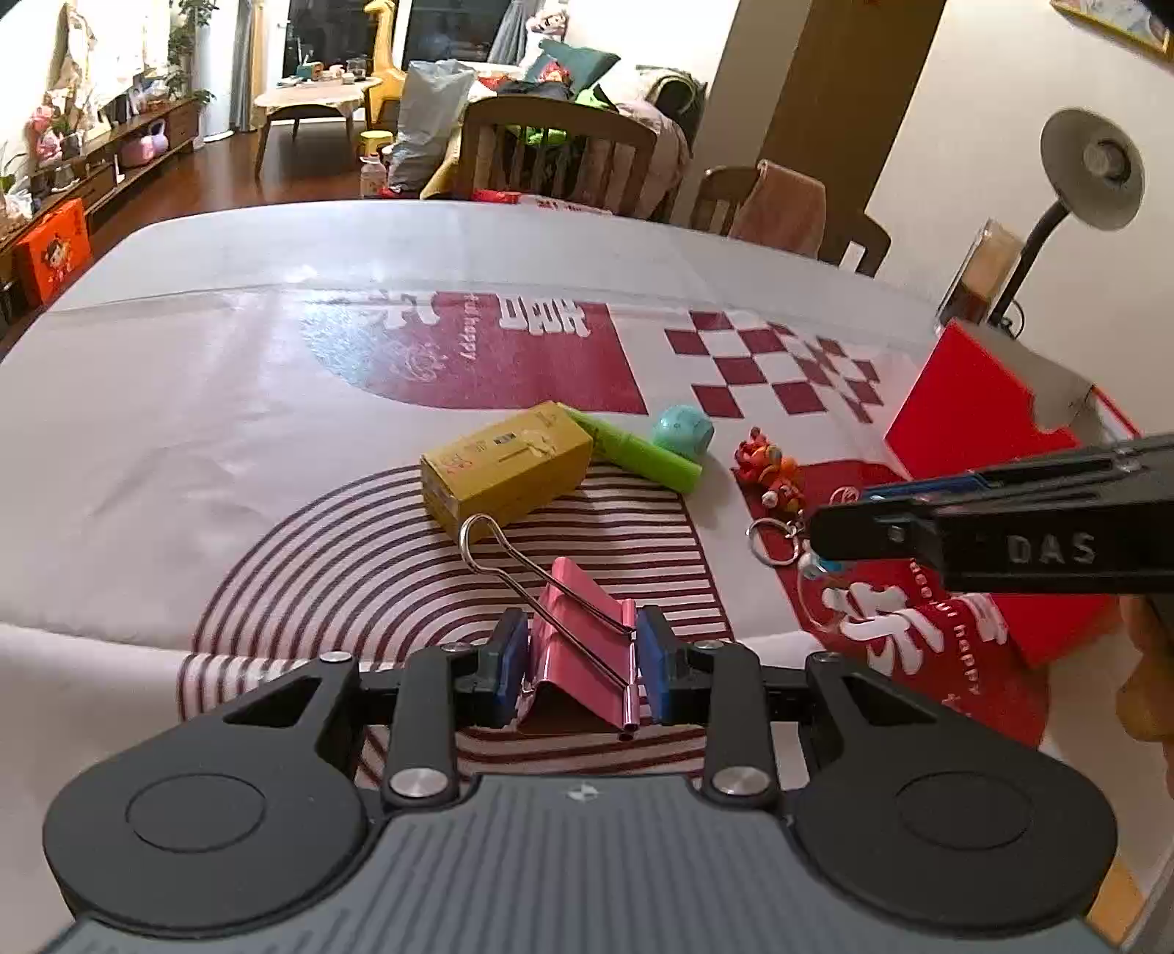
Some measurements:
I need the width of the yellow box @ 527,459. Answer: Just about 4.1 centimetres.
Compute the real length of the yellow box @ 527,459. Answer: 7.5 centimetres.
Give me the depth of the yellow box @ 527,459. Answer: Roughly 22.4 centimetres.
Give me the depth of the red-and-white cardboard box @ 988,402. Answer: It's roughly 26.5 centimetres from the lens.
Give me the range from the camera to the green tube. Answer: The green tube sits about 26.6 centimetres away.
